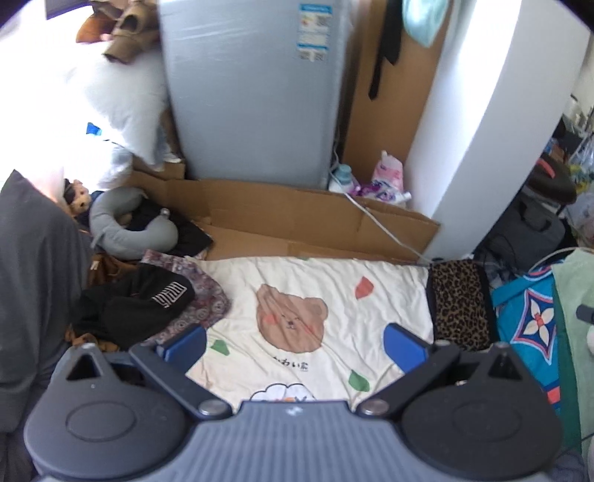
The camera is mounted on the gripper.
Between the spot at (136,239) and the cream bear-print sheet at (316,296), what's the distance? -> Between the spot at (136,239) and the cream bear-print sheet at (316,296), the distance is 534 mm.
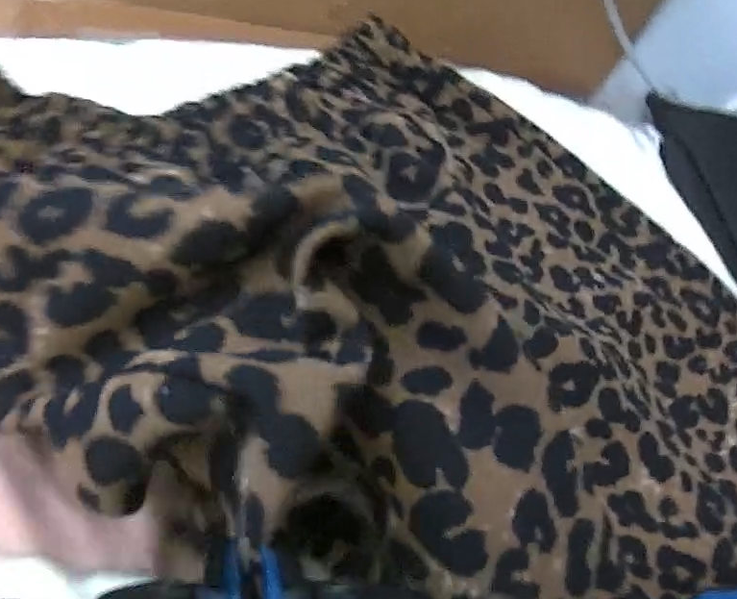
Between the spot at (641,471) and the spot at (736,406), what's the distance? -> Between the spot at (641,471) and the spot at (736,406), the distance is 124 mm.
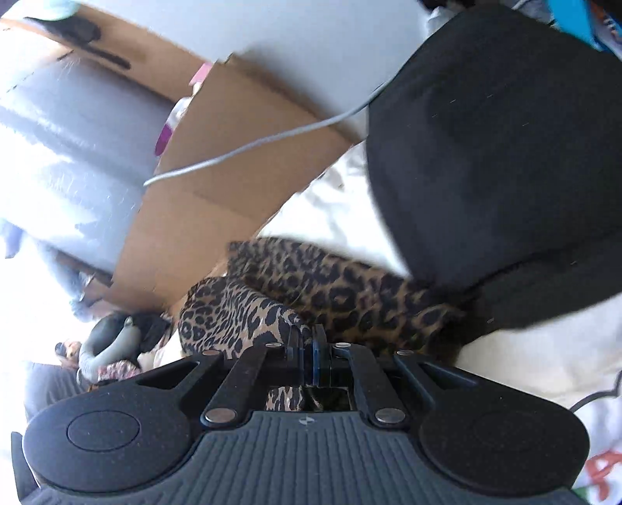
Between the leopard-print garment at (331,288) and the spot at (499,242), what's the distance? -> Between the leopard-print garment at (331,288) and the spot at (499,242), the distance is 159 mm.
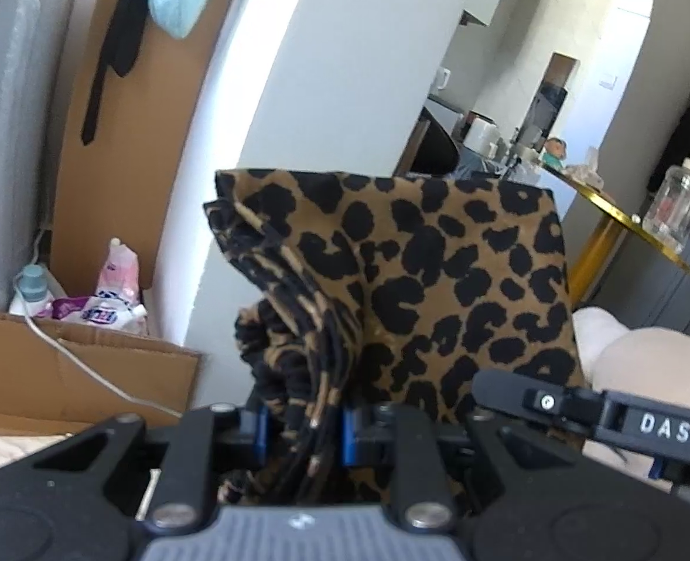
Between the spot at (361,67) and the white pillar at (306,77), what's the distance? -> Between the spot at (361,67) and the white pillar at (306,77), the distance is 71 mm.
